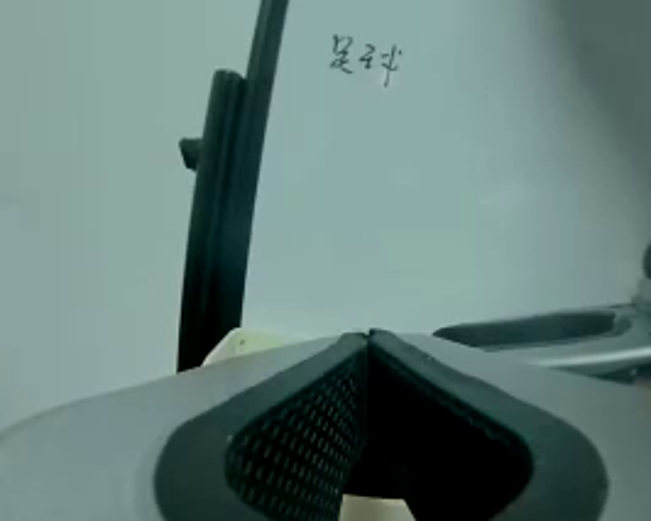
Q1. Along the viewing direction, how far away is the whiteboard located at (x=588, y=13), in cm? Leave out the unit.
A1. 19.4

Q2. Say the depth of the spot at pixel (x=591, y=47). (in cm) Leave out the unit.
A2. 19.9

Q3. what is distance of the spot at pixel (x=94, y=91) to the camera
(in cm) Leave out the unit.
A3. 55.9

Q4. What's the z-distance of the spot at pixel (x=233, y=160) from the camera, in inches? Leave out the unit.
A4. 9.1

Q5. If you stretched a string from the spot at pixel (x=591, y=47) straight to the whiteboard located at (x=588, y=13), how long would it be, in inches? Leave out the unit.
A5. 1.1

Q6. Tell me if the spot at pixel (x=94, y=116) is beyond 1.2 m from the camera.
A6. No.

